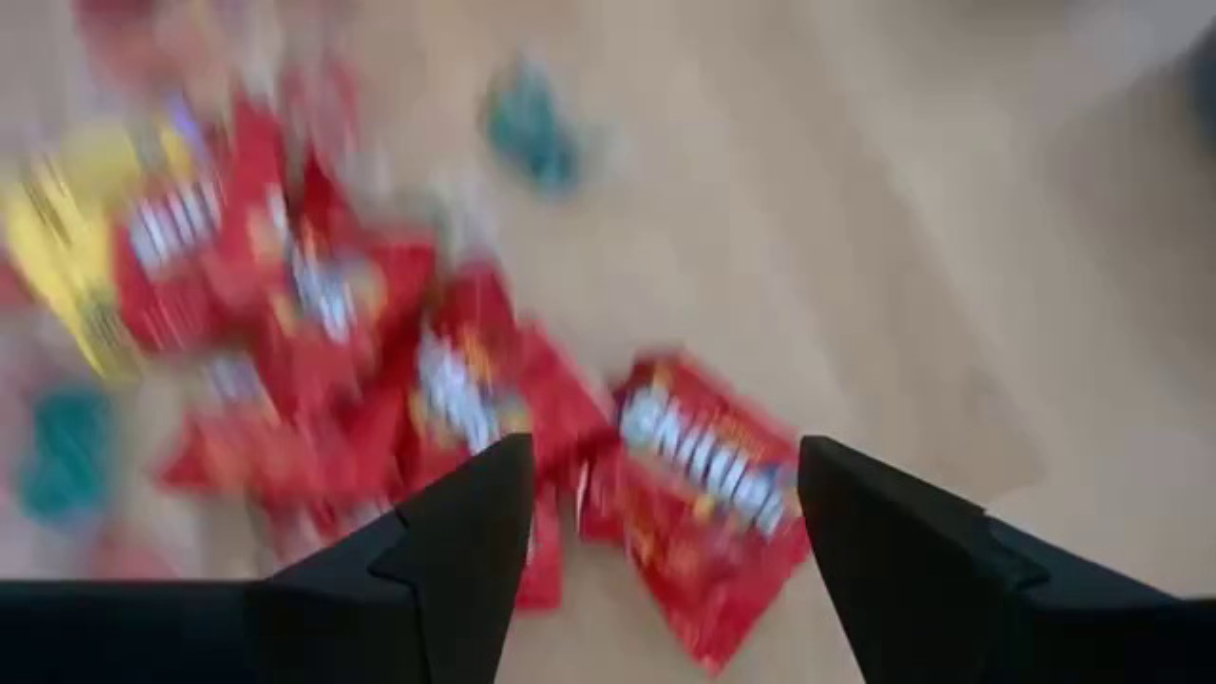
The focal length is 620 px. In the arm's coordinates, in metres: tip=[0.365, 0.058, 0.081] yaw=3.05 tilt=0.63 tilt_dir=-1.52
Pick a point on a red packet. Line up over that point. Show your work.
Red packet: pixel (703, 502)
Going straight down, the gripper lands at: (673, 477)
Offset right in the image ≈ 0.009 m
Offset up in the image ≈ -0.007 m
Image right, in the arm's axes = (cos(yaw), sin(yaw)) = (cos(3.05), sin(3.05)) = (-0.996, 0.091)
Image up, in the arm's axes = (-sin(yaw), cos(yaw)) = (-0.091, -0.996)
Move = offset right * image right + offset up * image up = 0.009 * (-0.996, 0.091) + (-0.007) * (-0.091, -0.996) = (-0.008, 0.008) m
New position = tip + move = (0.365, 0.058) + (-0.008, 0.008) = (0.357, 0.066) m
Length of the move = sqrt((-0.008)^2 + 0.008^2) = 0.011 m
Lined up before moving (within 0.02 m)? 0.011 < 0.02, so yes
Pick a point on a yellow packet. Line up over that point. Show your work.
Yellow packet: pixel (73, 190)
Going straight down, the gripper lands at: (673, 477)
Offset right in the image ≈ -0.203 m
Offset up in the image ≈ 0.096 m
Image right, in the arm's axes = (cos(yaw), sin(yaw)) = (cos(3.05), sin(3.05)) = (-0.996, 0.091)
Image up, in the arm's axes = (-sin(yaw), cos(yaw)) = (-0.091, -0.996)
Move = offset right * image right + offset up * image up = -0.203 * (-0.996, 0.091) + 0.096 * (-0.091, -0.996) = (0.193, -0.114) m
New position = tip + move = (0.365, 0.058) + (0.193, -0.114) = (0.558, -0.056) m
Length of the move = sqrt(0.193^2 + (-0.114)^2) = 0.224 m
Lined up before moving (within 0.02 m)? 0.224 >= 0.02, so no
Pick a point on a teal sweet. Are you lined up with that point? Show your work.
Teal sweet: pixel (61, 475)
Going straight down, the gripper lands at: (673, 477)
Offset right in the image ≈ -0.194 m
Offset up in the image ≈ 0.000 m
Image right, in the arm's axes = (cos(yaw), sin(yaw)) = (cos(3.05), sin(3.05)) = (-0.996, 0.091)
Image up, in the arm's axes = (-sin(yaw), cos(yaw)) = (-0.091, -0.996)
Move = offset right * image right + offset up * image up = -0.194 * (-0.996, 0.091) + 0.000 * (-0.091, -0.996) = (0.193, -0.018) m
New position = tip + move = (0.365, 0.058) + (0.193, -0.018) = (0.558, 0.040) m
Length of the move = sqrt(0.193^2 + (-0.018)^2) = 0.194 m
Lined up (within 0.02 m)? 0.194 >= 0.02, so no
